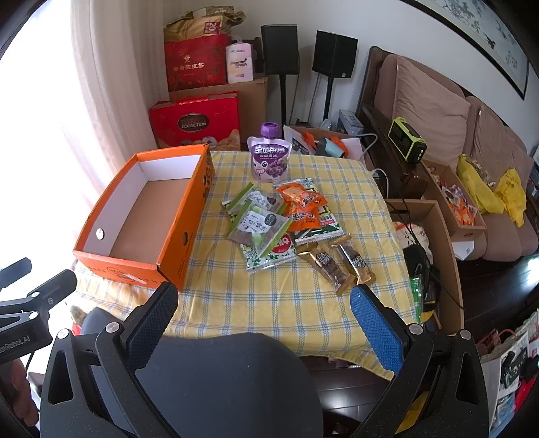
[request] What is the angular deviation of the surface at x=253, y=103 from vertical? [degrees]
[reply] 1 deg
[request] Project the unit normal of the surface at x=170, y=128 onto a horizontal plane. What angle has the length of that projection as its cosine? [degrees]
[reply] 1 deg
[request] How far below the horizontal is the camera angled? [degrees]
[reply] 50 deg
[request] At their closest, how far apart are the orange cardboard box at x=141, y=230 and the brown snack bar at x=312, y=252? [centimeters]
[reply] 14.6 cm
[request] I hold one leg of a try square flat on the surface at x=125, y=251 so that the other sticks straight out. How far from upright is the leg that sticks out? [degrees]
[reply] 1 deg
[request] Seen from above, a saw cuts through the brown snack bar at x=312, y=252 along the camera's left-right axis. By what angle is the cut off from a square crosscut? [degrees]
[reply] 41 deg
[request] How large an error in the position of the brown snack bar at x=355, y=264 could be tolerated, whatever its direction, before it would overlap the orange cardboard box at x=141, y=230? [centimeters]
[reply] 19.9 cm
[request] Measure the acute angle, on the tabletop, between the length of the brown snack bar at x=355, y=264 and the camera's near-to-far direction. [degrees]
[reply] 21 deg
